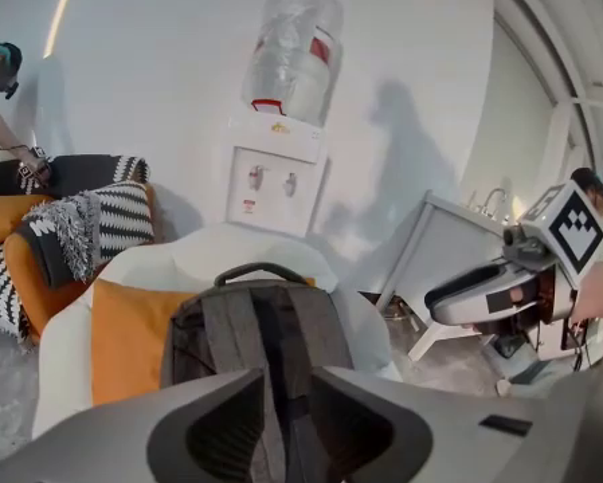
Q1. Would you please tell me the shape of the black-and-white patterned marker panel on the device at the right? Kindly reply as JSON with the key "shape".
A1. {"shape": "square"}

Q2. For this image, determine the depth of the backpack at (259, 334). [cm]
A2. About 23.1 cm

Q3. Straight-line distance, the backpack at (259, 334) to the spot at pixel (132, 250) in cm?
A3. About 41.9 cm

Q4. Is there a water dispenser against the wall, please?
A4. Yes, there is a white water dispenser against the wall.

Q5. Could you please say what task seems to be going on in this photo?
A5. The gripper seems to be reaching to pick up or place a backpack on a white chair.

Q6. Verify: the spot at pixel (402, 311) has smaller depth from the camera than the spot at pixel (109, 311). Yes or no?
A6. No

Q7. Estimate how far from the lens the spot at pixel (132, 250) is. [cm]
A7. About 40.0 cm

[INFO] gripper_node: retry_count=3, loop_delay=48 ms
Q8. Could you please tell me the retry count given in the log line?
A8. The retry count in the log line is 3.

